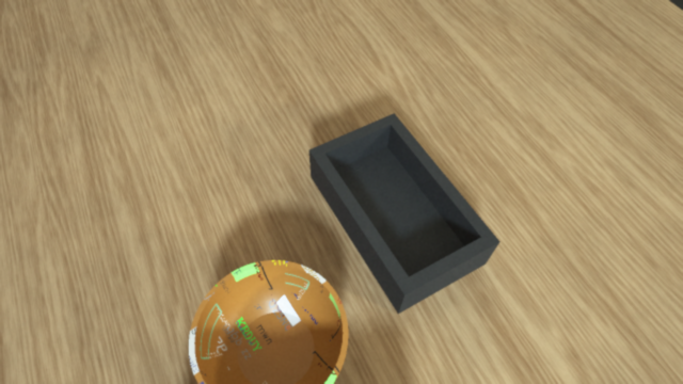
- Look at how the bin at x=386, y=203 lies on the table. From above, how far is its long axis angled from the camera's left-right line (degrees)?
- 61°.
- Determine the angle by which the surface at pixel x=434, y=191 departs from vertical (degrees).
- 0°.
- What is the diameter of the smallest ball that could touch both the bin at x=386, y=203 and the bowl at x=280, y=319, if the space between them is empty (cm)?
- 3.4 cm.
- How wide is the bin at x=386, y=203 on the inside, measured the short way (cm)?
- 5.3 cm.
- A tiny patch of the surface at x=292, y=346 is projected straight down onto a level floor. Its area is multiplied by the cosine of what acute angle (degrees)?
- 0°.
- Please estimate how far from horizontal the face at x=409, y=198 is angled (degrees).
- 0°.
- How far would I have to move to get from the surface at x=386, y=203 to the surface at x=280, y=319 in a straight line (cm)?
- 10.7 cm.
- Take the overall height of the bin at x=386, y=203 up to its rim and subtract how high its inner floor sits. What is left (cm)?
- 2.5 cm.
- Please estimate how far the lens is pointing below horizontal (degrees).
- 57°.
